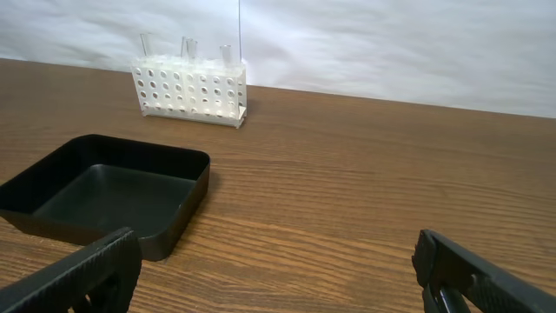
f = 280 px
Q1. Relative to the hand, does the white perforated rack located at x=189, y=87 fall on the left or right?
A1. left

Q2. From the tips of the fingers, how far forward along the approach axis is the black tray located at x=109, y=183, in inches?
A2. 7.6 inches

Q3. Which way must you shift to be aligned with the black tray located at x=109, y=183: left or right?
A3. left

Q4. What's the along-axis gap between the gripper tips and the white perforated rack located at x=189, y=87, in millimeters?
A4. 349 millimeters

